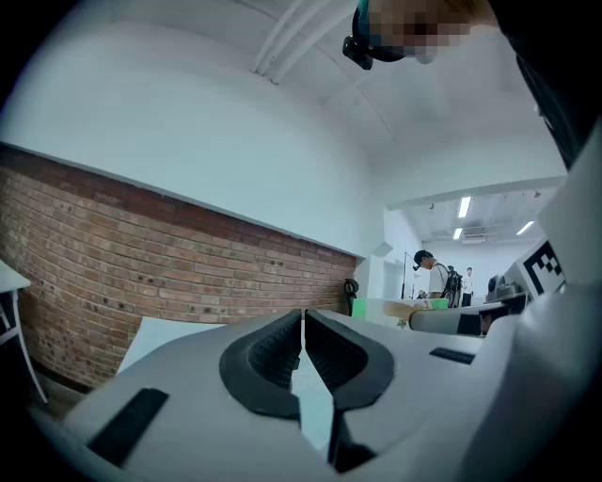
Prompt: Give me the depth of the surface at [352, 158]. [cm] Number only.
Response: 161.8

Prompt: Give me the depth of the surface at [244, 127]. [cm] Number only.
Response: 74.6

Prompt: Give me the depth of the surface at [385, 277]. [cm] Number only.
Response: 201.3

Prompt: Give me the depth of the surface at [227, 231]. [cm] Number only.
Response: 79.8

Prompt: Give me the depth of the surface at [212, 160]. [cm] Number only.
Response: 63.0

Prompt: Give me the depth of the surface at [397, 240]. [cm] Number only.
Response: 255.0

